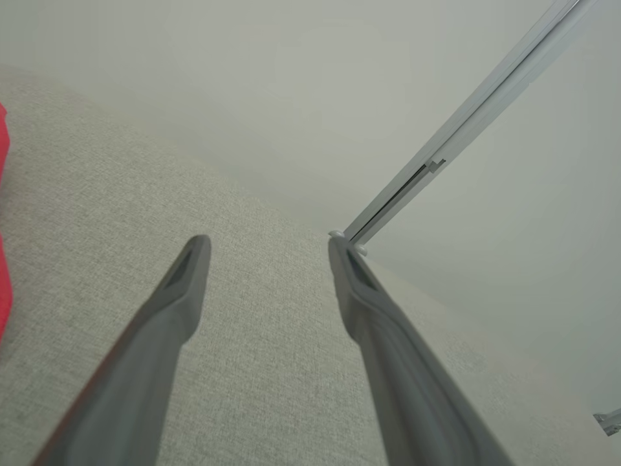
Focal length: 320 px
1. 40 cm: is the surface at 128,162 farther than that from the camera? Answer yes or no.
No.
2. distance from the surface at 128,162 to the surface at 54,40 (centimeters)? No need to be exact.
53 cm.
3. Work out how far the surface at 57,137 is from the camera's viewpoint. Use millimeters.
260 mm.
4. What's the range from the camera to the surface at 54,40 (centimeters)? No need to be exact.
56 cm.
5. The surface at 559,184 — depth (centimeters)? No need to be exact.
69 cm.
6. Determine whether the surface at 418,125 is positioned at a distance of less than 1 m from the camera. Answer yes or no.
Yes.
